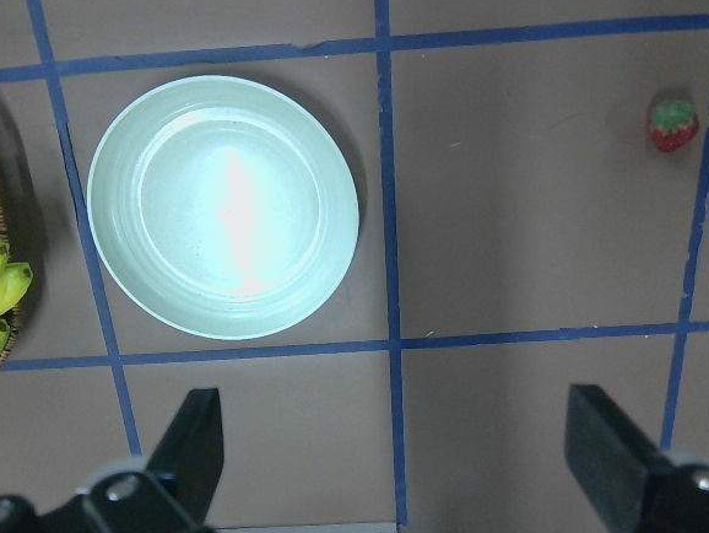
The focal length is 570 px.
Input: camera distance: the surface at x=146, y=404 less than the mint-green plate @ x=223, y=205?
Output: no
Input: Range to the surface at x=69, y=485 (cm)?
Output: roughly 53.7 cm
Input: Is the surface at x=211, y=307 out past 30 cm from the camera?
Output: yes
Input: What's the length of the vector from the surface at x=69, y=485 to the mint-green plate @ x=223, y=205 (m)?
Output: roughly 0.319 m
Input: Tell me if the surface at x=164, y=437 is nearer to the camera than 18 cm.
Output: yes
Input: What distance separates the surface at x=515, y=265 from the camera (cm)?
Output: roughly 45.7 cm
